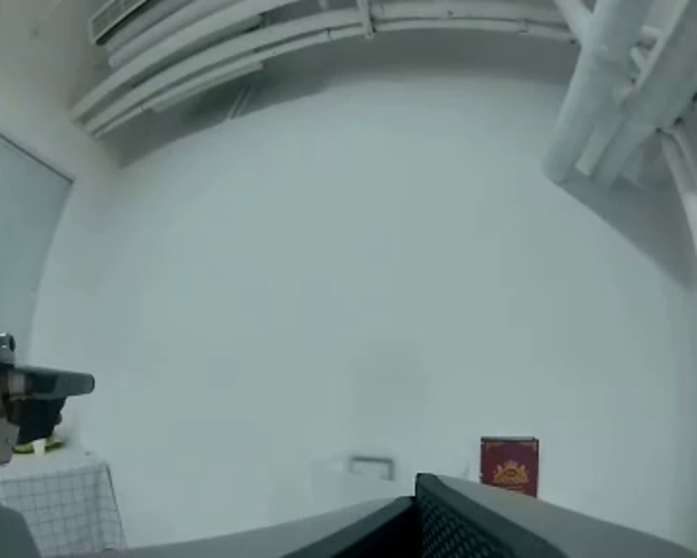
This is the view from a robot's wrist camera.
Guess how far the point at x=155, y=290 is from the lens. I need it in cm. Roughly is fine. 134 cm
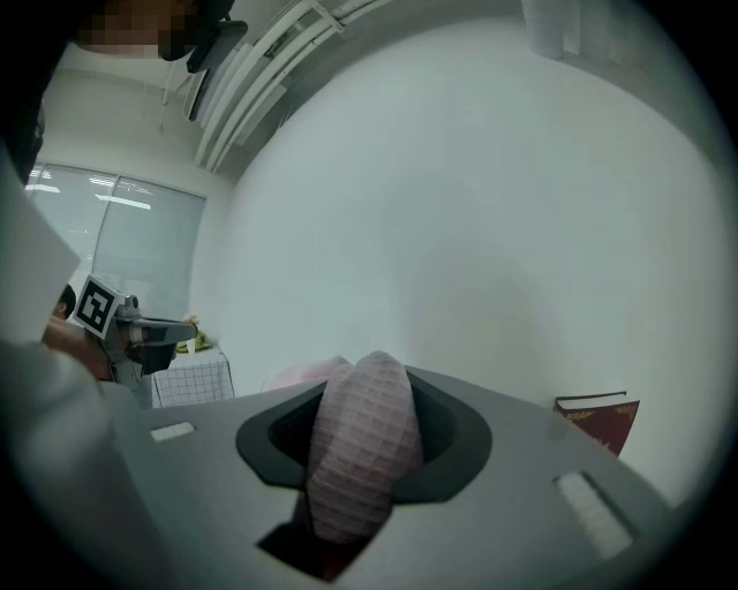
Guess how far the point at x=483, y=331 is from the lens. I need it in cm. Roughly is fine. 29 cm
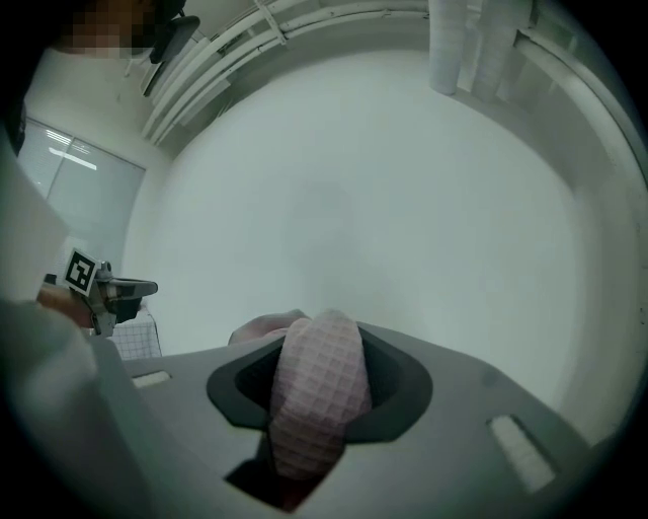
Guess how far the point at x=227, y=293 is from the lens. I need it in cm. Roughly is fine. 53 cm
